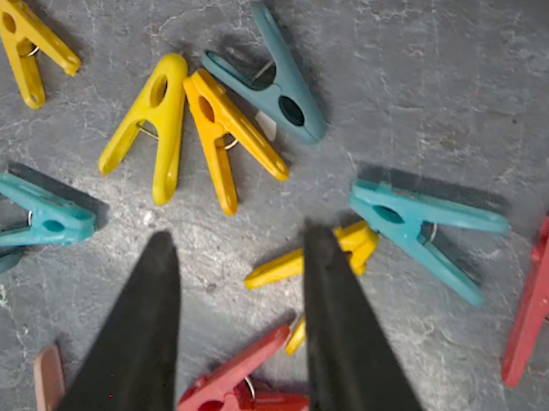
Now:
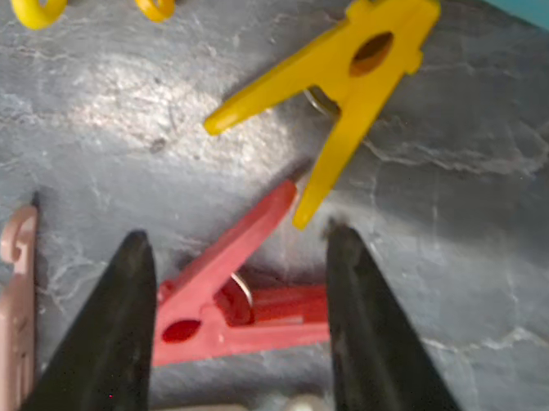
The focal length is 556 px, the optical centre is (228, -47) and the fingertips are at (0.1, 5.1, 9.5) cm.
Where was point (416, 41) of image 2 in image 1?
[363, 259]
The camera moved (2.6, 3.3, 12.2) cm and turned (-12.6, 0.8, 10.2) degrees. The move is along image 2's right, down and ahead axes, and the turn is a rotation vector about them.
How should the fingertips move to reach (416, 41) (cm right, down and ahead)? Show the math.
Same point in image 1: (363, 259)
Lens distortion: small, but non-square pixels can throw off triangulation
Depth ≈ 10.6 cm
Right of the camera = (x - centre x) × depth / focal length = (416 - 228) × 10.6 / 556 = 3.6 cm
Down from the camera = (y - centre y) × depth / focal length = (41 - (-47)) × 10.6 / 556 = 1.7 cm
Offset = (right, down, depth) - fingertips = (3.6, 1.7, 10.6) - (0.1, 5.1, 9.5) = (3.5, -3.4, 1.1) cm
Would closing now pinch that exact spot? no
